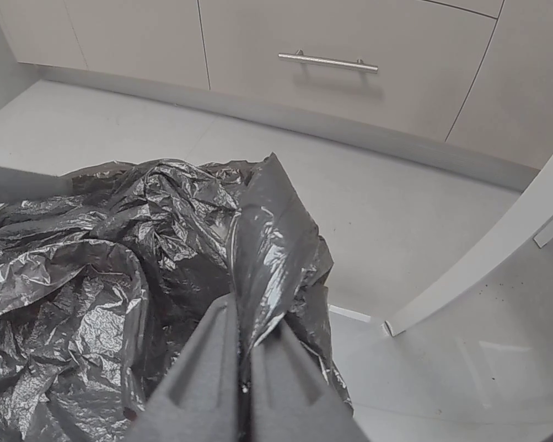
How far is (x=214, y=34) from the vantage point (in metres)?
0.409

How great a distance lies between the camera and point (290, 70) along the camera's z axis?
0.432 m

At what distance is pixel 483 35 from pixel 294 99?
320 millimetres

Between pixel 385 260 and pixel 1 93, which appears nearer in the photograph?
pixel 385 260

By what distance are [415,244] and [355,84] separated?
0.287 m

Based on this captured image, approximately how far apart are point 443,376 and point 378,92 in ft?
1.423

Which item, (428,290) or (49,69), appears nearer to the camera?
(428,290)

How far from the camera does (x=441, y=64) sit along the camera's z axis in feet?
1.137

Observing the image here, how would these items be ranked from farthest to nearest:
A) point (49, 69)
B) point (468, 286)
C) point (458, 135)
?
point (49, 69)
point (458, 135)
point (468, 286)

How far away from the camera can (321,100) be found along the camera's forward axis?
46.5 cm

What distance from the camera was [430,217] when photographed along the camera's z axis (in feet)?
1.678

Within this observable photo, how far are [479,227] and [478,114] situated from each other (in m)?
0.218

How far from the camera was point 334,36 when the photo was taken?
36.2cm

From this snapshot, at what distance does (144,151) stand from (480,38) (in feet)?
2.128

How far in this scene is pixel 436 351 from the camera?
39.0 centimetres

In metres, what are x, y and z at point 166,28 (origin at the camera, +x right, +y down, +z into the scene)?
(-0.199, -0.347, 0.420)

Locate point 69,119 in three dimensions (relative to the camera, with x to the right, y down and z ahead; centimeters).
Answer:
(-57.2, -25.6, 62.7)

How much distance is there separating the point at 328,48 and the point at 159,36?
0.325 m

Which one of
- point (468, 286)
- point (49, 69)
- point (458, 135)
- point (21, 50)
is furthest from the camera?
point (49, 69)

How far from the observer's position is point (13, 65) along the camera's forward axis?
61.6 cm

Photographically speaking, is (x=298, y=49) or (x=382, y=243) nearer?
(x=298, y=49)

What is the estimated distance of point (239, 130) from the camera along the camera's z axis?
61.7cm

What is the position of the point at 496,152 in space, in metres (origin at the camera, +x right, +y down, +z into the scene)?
(0.391, -0.097, 0.433)
